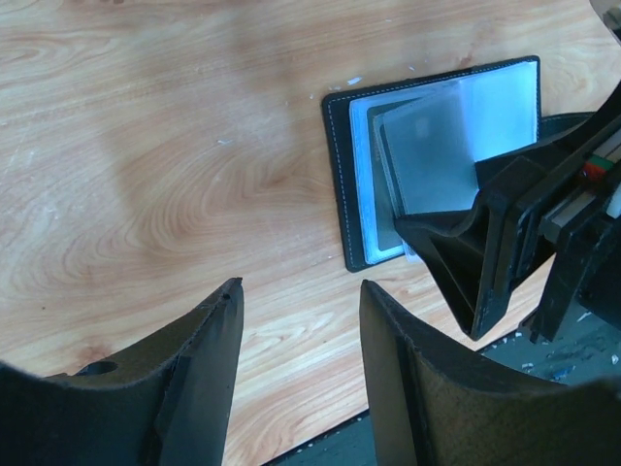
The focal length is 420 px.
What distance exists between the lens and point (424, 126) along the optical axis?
0.243m

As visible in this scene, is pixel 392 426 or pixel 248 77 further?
pixel 248 77

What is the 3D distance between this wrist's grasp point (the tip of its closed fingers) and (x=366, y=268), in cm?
11.1

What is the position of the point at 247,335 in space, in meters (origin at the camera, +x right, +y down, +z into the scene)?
(-0.036, 0.059, 0.239)

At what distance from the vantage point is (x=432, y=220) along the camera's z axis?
0.207m

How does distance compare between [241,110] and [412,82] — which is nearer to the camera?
[241,110]

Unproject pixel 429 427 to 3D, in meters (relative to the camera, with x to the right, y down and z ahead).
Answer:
(0.019, 0.031, 0.067)

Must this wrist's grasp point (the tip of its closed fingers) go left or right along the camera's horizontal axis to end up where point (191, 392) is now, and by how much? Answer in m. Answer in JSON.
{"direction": "left", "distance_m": 0.019}

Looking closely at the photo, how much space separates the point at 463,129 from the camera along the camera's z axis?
0.255 meters

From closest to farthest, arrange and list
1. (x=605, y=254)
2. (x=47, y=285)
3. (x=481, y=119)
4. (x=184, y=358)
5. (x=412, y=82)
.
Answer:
(x=184, y=358)
(x=605, y=254)
(x=47, y=285)
(x=412, y=82)
(x=481, y=119)

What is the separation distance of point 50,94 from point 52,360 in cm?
12.5

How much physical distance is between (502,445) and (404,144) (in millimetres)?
207

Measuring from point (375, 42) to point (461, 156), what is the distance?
0.281ft

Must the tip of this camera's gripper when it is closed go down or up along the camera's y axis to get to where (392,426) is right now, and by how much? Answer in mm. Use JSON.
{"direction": "down", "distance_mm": 24}

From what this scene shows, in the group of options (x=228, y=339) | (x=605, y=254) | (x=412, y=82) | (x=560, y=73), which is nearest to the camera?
(x=228, y=339)

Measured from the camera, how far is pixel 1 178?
6.92 inches

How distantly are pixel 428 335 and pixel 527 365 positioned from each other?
0.306m

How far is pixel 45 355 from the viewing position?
0.199m

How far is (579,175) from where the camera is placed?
0.449 feet

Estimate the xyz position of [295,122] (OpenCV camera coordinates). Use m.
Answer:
(-0.008, -0.058, 0.222)

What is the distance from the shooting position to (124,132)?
7.52 inches

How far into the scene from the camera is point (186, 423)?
0.074 metres

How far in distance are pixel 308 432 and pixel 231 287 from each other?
184 mm

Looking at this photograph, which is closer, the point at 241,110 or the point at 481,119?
the point at 241,110

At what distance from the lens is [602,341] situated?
374 millimetres

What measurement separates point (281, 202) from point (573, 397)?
0.199 m

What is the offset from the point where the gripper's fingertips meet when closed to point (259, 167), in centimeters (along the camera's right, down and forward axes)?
(-2.3, -5.3, 7.1)
